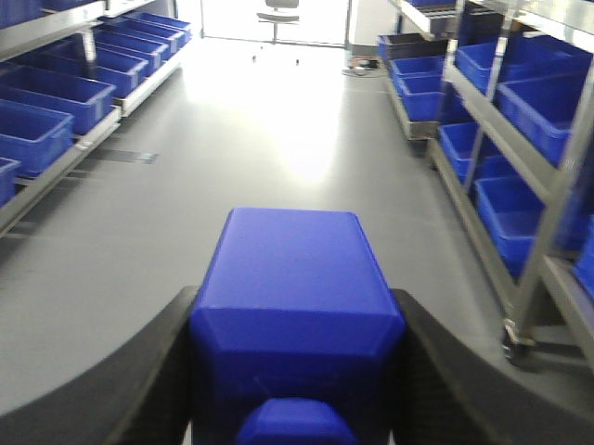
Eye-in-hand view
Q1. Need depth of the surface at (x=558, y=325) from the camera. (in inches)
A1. 53.5in

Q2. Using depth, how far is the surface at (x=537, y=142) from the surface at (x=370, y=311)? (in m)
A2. 1.445m

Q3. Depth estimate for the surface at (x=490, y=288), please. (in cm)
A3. 168.4cm

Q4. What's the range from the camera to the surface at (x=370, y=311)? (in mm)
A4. 97mm

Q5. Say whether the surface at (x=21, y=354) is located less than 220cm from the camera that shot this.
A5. Yep

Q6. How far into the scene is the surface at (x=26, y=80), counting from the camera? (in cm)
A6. 233.9cm

